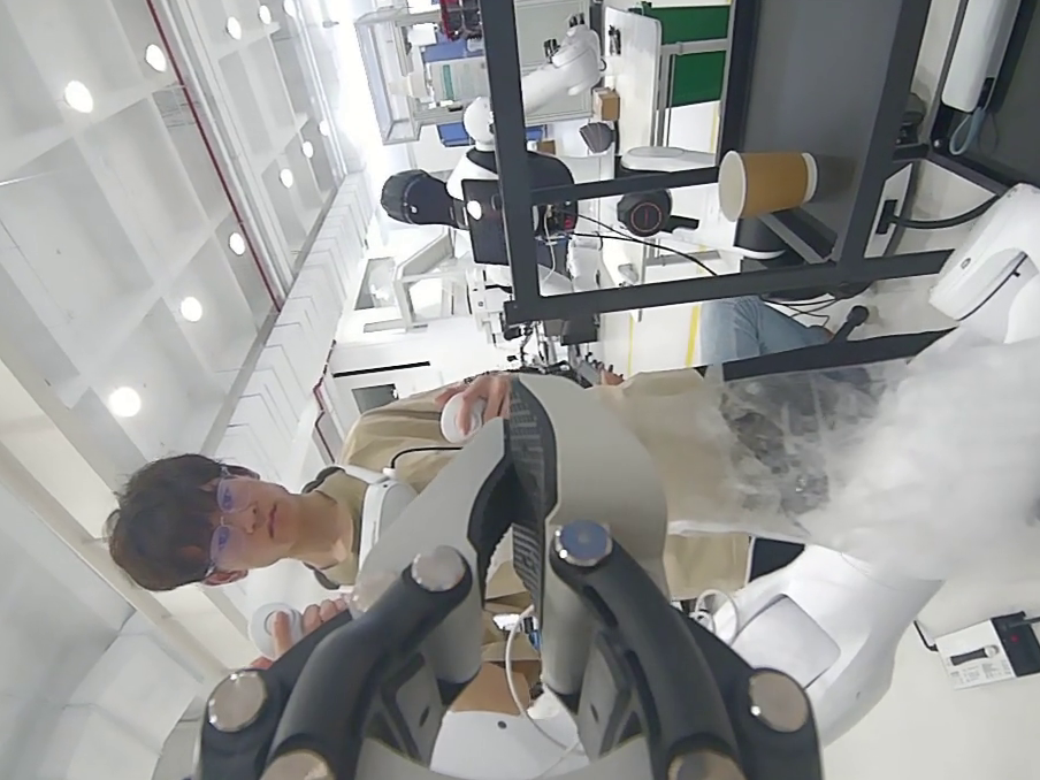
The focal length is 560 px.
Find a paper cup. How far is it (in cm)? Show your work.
Location: (755, 184)
Endpoints: (718, 185), (816, 185)
Size in the image = 816 - 718 = 98 px
True size ≈ 10.6 cm
Depth = focal length * true size / size in the image = 560 * 10.6 / 98 = 60.6 cm
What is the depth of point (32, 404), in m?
2.462
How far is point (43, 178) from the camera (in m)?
2.754
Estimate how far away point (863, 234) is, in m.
0.542
